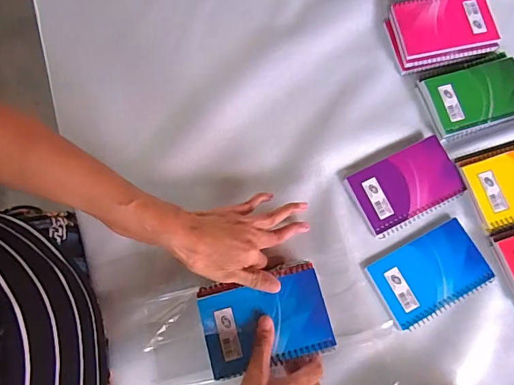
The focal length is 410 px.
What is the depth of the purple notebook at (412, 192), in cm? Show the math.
Opposite edges: (359, 209), (453, 162)
True span: about 13.2 cm
Span in pixels = sqrt((453 - 359)^2 + (209 - 162)^2) = 105 px
Distance = focal length * true span / span in pixels = 410 * 13.2 / 105 = 51.5 cm
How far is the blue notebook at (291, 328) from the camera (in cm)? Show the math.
Opposite edges: (203, 336), (325, 306)
True span: about 13.2 cm
Span in pixels = sqrt((325 - 203)^2 + (336 - 306)^2) = 126 px
Distance = focal length * true span / span in pixels = 410 * 13.2 / 126 = 43.0 cm
